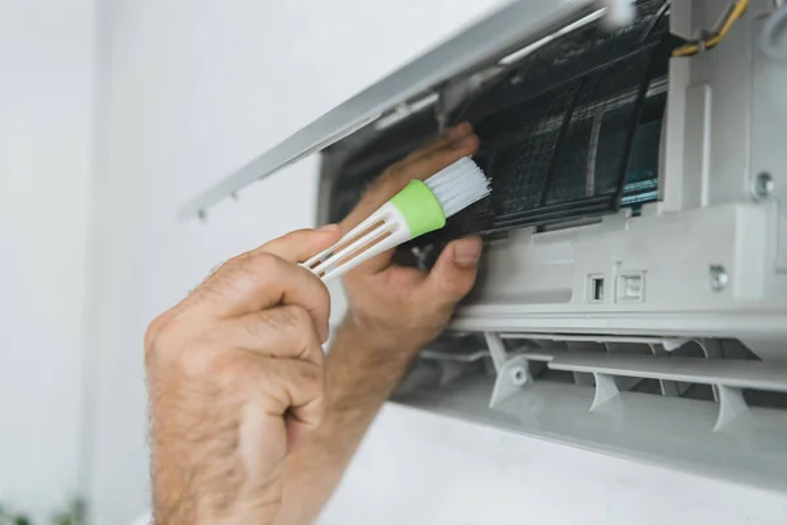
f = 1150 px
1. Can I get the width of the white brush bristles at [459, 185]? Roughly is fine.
2 centimetres
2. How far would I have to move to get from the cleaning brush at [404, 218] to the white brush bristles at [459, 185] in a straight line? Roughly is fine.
3 centimetres
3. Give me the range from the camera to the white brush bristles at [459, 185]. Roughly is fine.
51 centimetres
